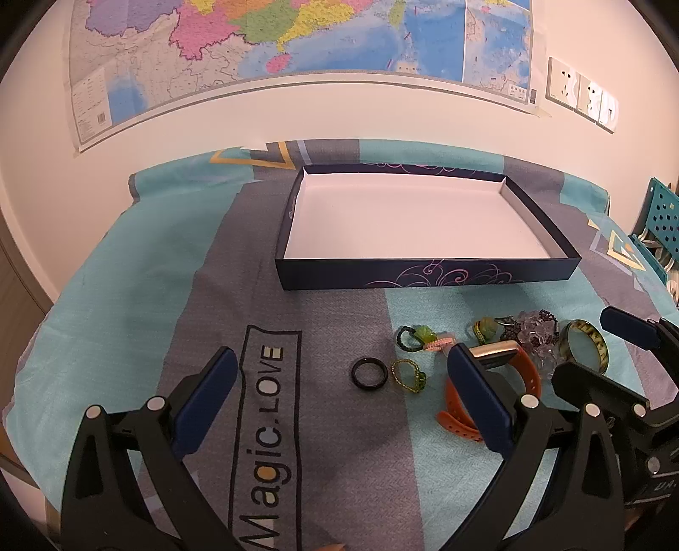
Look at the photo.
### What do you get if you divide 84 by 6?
14

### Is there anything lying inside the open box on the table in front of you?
No, it's empty.

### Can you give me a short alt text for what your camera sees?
A robot gripper faces an empty box and a cluster of small bands and accessories on a striped tablecloth, with a map on the wall behind.

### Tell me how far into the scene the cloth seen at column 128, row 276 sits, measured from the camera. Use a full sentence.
The distance from the camera to the cloth seen at column 128, row 276 is 9.0 inches.

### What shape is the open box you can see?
It is a shallow rectangle.

